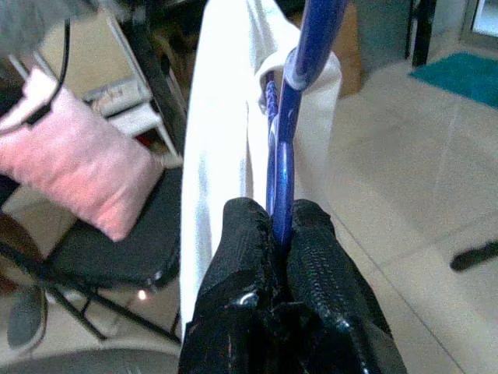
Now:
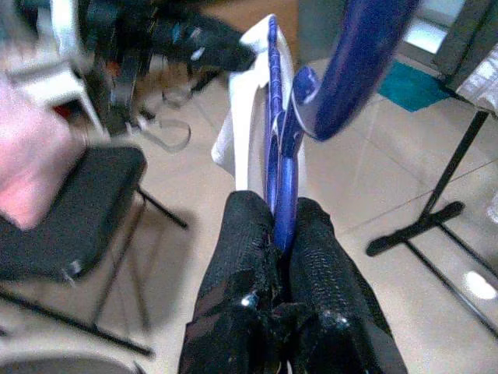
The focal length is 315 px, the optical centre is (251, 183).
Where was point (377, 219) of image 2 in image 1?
[464, 230]
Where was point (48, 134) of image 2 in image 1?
[133, 158]
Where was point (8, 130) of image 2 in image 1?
[103, 156]
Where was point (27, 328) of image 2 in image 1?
[120, 332]
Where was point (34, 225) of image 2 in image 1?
[124, 236]
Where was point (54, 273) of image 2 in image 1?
[140, 281]
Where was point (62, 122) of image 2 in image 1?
[144, 147]
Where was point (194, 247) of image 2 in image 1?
hidden
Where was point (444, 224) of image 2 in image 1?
out of view
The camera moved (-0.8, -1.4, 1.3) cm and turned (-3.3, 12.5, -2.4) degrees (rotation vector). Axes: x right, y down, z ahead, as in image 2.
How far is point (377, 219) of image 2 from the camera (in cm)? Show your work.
In image 1: (464, 230)
Lens distortion: small
With the camera's turn undone = (464, 230) rotated by (3.3, -12.5, 2.4) degrees = (373, 214)
Parallax in y = 214 - 219 = -5 px, too small to triangulate
Depth ≈ 98.8 cm
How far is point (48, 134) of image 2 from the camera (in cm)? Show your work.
In image 1: (133, 158)
Lens distortion: small
With the camera's turn undone = (133, 158) rotated by (3.3, -12.5, 2.4) degrees = (47, 128)
Parallax in y = 128 - 134 = -6 px, too small to triangulate
Depth ≈ 69.5 cm
